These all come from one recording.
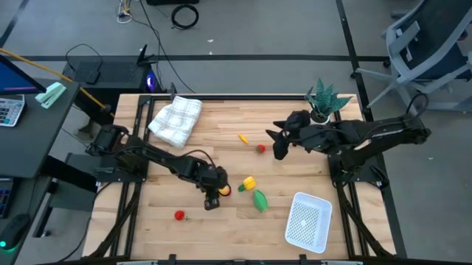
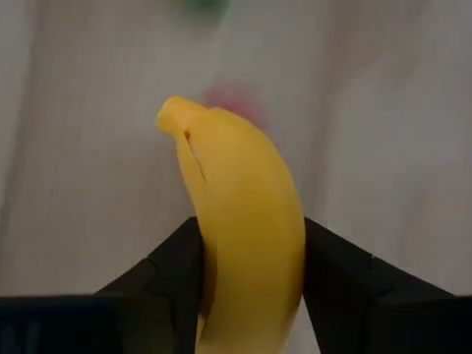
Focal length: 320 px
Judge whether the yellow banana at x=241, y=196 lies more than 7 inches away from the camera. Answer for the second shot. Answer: No
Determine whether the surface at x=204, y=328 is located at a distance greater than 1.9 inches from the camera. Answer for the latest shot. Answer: Yes
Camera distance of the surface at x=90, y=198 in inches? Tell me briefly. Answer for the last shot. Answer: It's about 5.5 inches away.
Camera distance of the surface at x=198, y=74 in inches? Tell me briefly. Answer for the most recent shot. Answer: It's 6.0 inches away.
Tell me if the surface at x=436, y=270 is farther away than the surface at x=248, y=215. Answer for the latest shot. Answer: Yes
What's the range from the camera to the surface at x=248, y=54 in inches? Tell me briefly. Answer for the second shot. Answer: Roughly 6.3 inches from the viewpoint.
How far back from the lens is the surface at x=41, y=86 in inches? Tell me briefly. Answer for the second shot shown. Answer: Close to 5.2 inches.
